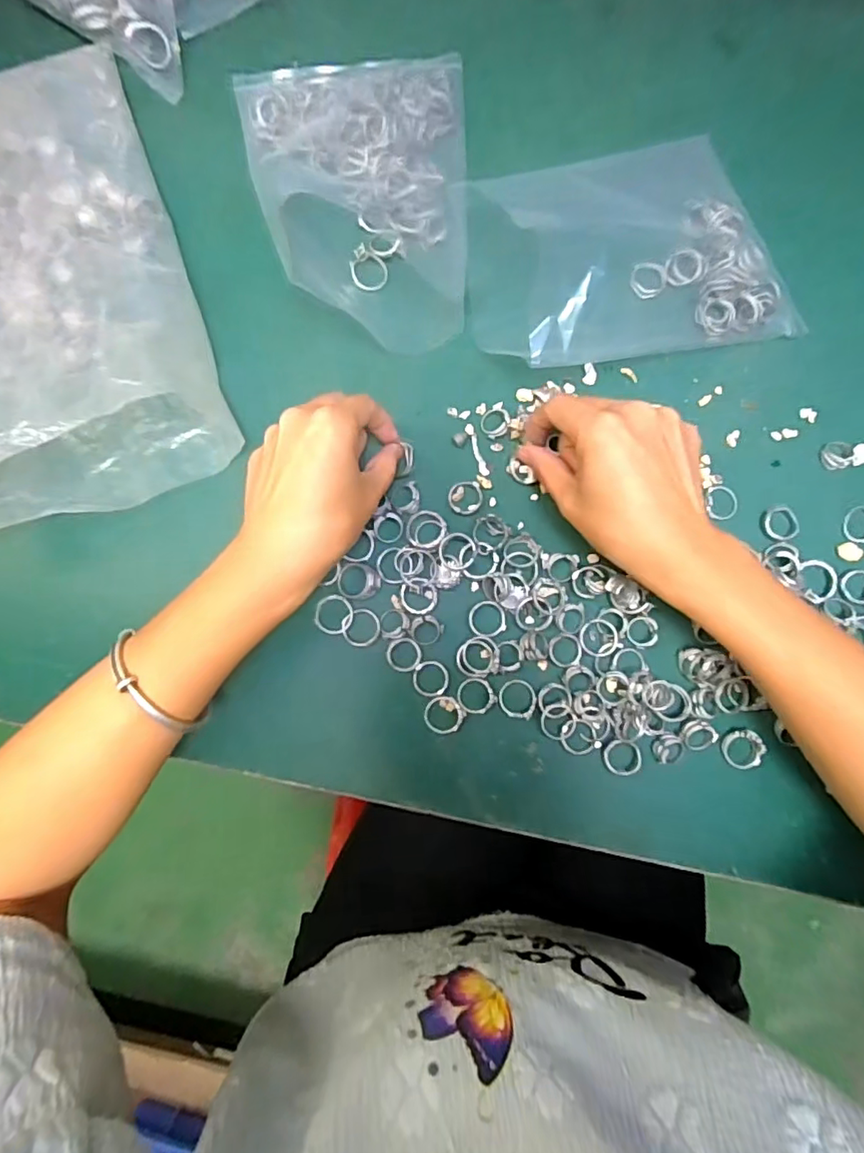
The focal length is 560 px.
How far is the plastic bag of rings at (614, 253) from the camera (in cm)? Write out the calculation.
Opposite edges: (468, 323), (784, 282)
True size ≈ 20.1 cm
Apparent size = sqrt((784 - 468)^2 + (323 - 282)^2) = 319 px
Depth = focal length * true size / apparent size = 560 * 20.1 / 319 = 35.3 cm
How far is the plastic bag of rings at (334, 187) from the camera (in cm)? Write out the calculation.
Opposite edges: (388, 60), (388, 351)
True size ≈ 18.1 cm
Apparent size = 351 - 60 = 291 px
Depth = focal length * true size / apparent size = 560 * 18.1 / 291 = 34.8 cm
